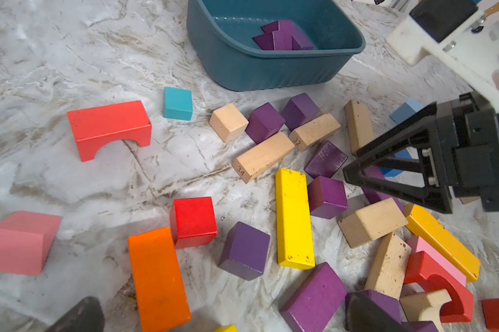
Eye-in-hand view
(1) In 'from the camera, the orange block located at (162, 304) is on the ___ of the yellow bar located at (294, 234)', which option is correct, right or left?
[A] right
[B] left
Solution: B
(2) In which direction, rightward or leftward from the camera, would a sideways sweep of the orange block located at (162, 304) bring it into contact with the purple bar located at (309, 310)?
[A] rightward
[B] leftward
Solution: A
(3) A caption banner slides in from one edge of the photo. From which edge, bottom or top, must it come to cover the yellow bar located at (294, 234) before the purple bar located at (309, 310)?
[A] bottom
[B] top
Solution: B
(4) If this image were a map with north pointing down, which of the purple bar located at (309, 310) or the yellow bar located at (294, 234) would lie further north?
[A] the yellow bar
[B] the purple bar
Solution: B
